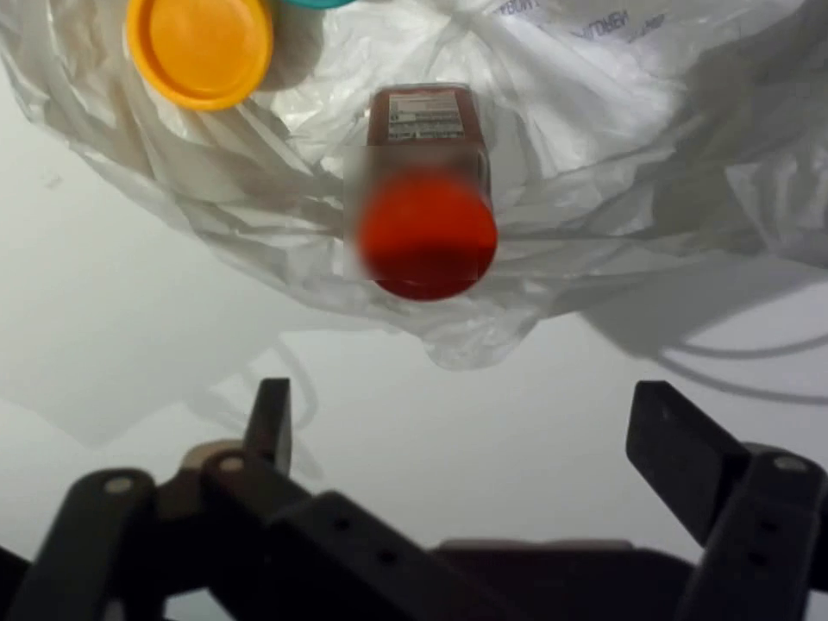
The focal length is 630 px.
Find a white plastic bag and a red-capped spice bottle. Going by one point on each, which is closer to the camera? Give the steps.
White plastic bag: at (687, 130), depth: about 26.4 cm
Red-capped spice bottle: at (427, 231), depth: about 19.5 cm
Compare the depths: 19.5 < 26.4
Answer: red-capped spice bottle
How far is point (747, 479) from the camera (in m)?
0.109
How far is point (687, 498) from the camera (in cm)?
13.4
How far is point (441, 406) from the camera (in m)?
0.392
